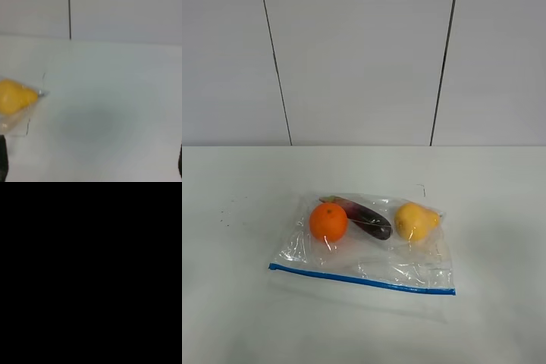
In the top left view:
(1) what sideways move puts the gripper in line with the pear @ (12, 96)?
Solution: 15.5 centimetres left
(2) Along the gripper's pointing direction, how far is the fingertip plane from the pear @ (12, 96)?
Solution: 33.9 centimetres
